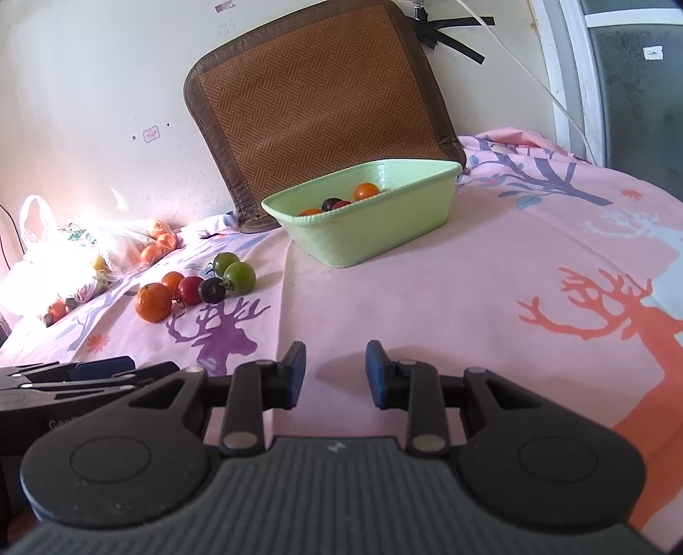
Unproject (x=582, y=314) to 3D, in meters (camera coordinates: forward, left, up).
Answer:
(0.139, -0.141, -0.023)

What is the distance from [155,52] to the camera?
386 mm

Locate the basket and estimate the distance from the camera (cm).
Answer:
(376, 233), 24.7 cm

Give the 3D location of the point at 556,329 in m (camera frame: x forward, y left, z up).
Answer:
(0.139, -0.119, -0.030)

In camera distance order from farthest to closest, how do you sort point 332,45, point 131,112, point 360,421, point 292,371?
point 131,112 → point 332,45 → point 360,421 → point 292,371

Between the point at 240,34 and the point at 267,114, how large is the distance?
6.06 inches

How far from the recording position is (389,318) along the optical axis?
190 mm

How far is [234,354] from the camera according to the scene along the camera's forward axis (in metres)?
0.197

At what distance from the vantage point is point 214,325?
0.237 m

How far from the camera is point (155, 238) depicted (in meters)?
0.506

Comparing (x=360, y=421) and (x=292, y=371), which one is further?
(x=360, y=421)

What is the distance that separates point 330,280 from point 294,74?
0.358m

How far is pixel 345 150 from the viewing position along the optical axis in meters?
0.477

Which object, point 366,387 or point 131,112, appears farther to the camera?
point 131,112

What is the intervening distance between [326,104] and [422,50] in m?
0.182

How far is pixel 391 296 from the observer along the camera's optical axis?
209 millimetres

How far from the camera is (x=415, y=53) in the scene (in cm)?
39.8

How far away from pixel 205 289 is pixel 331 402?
0.548 feet
